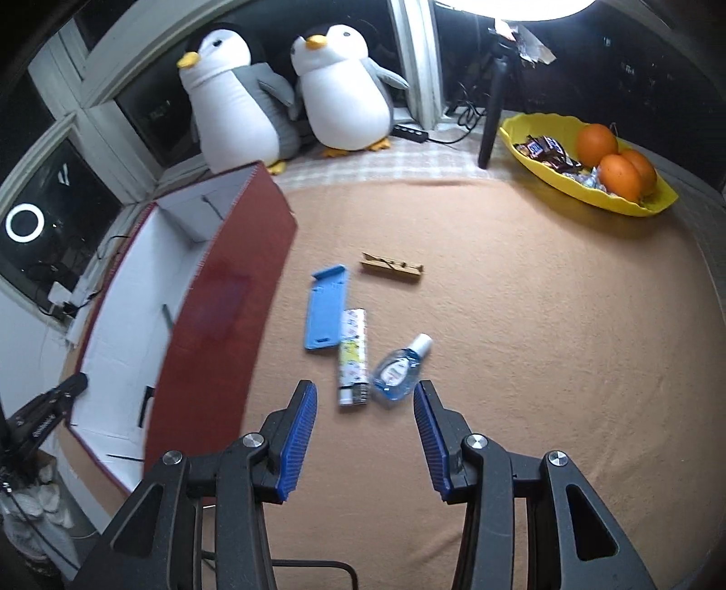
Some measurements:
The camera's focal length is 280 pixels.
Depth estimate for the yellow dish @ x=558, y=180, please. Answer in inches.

9.0 inches.

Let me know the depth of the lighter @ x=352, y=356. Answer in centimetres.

22.2 centimetres.

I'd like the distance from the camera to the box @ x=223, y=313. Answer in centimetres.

20.2 centimetres.

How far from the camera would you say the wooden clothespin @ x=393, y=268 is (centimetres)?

25.1 centimetres.

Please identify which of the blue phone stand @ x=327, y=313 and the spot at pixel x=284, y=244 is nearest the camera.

The blue phone stand @ x=327, y=313.

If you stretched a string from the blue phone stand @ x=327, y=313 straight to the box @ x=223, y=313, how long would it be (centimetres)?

9.0 centimetres.

